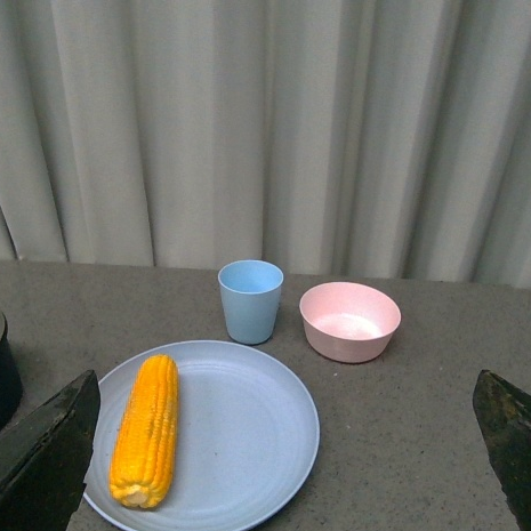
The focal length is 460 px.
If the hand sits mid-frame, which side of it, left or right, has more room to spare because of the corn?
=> right
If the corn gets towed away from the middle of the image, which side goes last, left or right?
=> right
